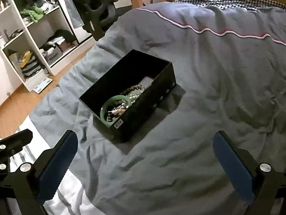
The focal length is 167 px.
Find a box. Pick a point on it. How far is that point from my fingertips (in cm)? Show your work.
Where the fingertips would meet: pixel (147, 133), depth ≈ 12.9 cm
Box: pixel (146, 109), depth ≈ 31.6 cm
Ahead = object depth - fingertip depth = 31.6 - 12.9 = 18.7 cm
Right of the fingertips ≈ -0.1 cm
Down from the fingertips ≈ 0.7 cm
Straight-line distance = sqrt(ahead^2 + right^2 + down^2) = sqrt(18.7^2 + (-0.1)^2 + 0.7^2) = 18.7 cm
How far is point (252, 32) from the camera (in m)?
0.386
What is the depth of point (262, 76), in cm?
28.5
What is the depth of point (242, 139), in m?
0.230
